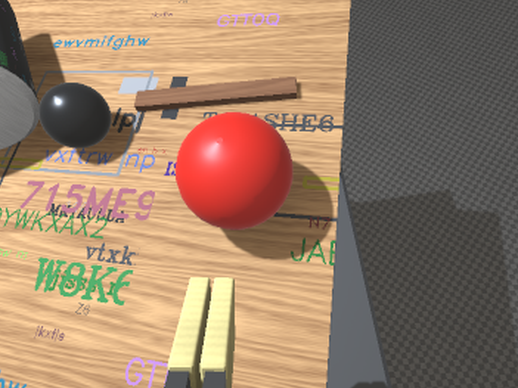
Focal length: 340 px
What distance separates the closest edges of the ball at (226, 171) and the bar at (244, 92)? ~40 mm
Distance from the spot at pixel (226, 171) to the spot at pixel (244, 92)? ~94 mm
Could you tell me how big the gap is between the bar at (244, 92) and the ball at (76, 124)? ~15 mm
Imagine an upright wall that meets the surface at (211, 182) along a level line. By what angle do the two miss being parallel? ~54°
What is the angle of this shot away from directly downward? ~25°
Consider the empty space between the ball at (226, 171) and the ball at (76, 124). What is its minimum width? ~68 mm
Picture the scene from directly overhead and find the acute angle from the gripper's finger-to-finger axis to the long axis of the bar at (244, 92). ~1°
